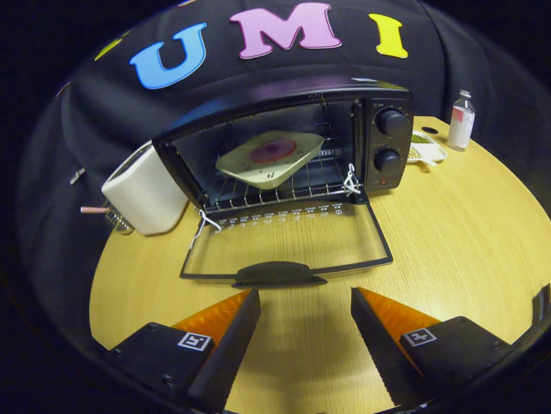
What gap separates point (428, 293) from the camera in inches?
6.30

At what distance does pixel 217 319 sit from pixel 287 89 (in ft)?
0.867

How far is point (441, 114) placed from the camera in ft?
1.997

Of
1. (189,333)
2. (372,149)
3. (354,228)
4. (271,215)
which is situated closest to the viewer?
(189,333)

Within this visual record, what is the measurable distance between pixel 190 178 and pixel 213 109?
12.1cm

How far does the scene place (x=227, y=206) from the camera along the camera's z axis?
0.309 meters

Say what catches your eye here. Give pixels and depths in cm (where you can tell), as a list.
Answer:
- toaster oven [296,147]
- bench [452,231]: 19.7 cm

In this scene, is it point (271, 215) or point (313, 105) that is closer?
point (313, 105)

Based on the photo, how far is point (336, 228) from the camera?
0.268m

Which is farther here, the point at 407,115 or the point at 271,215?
the point at 271,215

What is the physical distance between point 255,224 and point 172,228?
19.4 centimetres

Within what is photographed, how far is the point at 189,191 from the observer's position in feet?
0.936

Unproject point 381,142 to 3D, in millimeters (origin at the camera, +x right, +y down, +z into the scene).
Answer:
(128, -94, 207)

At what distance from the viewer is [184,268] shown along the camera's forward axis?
11.01 inches

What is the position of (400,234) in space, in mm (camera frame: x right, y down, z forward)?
(170, 42, 229)

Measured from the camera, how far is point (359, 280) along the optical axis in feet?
0.675

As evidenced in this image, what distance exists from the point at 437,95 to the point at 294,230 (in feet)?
3.291

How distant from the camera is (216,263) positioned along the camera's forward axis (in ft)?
0.933
